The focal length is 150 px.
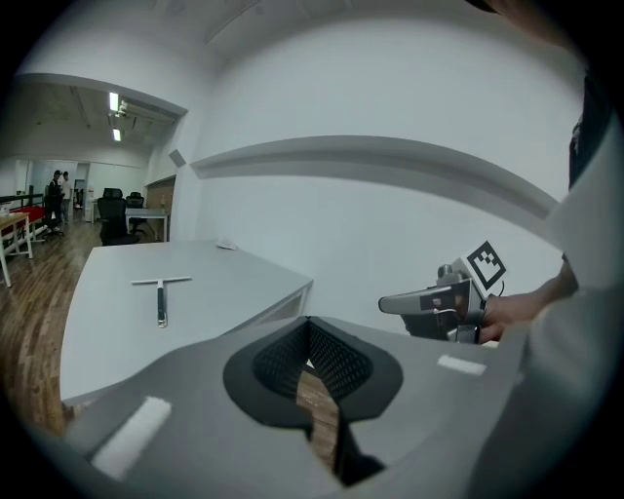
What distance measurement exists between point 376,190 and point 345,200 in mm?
168

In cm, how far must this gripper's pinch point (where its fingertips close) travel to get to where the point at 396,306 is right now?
14.3

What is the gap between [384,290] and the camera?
69.1 cm

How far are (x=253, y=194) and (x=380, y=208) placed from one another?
2.892ft

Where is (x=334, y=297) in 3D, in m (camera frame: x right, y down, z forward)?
(0.138, 0.282, 0.811)

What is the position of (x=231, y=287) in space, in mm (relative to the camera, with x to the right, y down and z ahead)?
(-336, 164, 570)

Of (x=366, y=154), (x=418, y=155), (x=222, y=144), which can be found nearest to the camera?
(x=418, y=155)

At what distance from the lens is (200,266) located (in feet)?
2.182

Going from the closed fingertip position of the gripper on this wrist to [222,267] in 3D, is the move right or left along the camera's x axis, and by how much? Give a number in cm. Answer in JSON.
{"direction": "left", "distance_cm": 48.5}

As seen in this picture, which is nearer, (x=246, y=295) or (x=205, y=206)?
(x=246, y=295)

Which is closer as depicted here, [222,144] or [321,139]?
[321,139]

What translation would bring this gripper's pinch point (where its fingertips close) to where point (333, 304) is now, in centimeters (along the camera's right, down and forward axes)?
(12.6, 27.2, 70.5)

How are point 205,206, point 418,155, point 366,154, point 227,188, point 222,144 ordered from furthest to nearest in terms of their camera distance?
point 205,206 > point 227,188 > point 222,144 > point 366,154 > point 418,155

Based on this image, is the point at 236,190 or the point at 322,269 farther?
the point at 236,190

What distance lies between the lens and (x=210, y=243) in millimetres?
1095

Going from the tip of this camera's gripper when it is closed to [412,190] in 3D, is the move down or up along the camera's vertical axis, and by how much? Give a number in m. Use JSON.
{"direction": "up", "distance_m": 0.334}

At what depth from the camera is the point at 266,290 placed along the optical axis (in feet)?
2.005

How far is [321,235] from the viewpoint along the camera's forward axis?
0.821 m

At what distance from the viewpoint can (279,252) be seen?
955 mm

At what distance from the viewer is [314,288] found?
86.4 cm

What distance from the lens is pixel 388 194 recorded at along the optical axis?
65.3 centimetres

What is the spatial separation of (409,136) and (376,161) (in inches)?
8.94

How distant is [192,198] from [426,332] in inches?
83.13

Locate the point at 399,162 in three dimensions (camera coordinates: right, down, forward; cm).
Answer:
(44.4, -43.4, 61.2)

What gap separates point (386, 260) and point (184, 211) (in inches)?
79.17

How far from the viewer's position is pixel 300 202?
860 mm

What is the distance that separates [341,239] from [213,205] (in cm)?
130.7
